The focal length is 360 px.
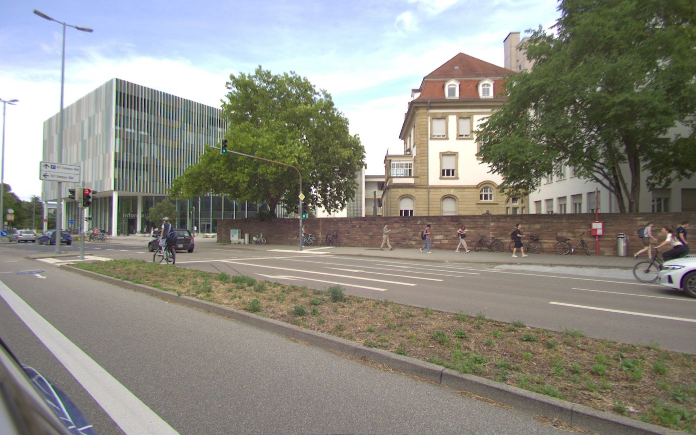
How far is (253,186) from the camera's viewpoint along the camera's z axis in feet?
93.2

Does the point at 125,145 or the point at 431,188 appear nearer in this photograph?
the point at 431,188

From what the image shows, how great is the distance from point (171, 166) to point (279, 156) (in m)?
56.1

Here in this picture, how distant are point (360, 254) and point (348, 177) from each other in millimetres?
14632

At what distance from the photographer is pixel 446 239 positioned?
23816mm

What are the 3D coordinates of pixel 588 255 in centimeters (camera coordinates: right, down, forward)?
(1332, 204, 1960)

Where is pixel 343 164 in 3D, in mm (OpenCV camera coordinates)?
(121, -4583, 33173)

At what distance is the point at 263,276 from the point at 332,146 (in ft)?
71.1

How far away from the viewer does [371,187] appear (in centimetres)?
7215

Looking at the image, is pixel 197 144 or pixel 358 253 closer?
pixel 358 253

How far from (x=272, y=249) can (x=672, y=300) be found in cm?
2451

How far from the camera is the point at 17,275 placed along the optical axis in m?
11.5

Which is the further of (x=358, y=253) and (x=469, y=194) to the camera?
(x=469, y=194)

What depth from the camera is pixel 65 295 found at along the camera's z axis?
25.5 ft

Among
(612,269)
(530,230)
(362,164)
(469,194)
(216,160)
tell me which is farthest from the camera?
(469,194)

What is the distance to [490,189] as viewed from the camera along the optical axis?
39691 mm

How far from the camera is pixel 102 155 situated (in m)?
68.0

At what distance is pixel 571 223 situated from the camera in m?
20.2

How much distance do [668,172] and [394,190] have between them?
76.0 ft

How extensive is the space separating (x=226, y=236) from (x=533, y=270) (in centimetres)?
2908

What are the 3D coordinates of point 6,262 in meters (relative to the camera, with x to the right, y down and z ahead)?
(-15.60, 2.10, 16.79)

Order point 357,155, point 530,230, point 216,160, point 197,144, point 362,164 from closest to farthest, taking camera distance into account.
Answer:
point 530,230 < point 216,160 < point 357,155 < point 362,164 < point 197,144

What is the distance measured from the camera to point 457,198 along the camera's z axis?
130 ft
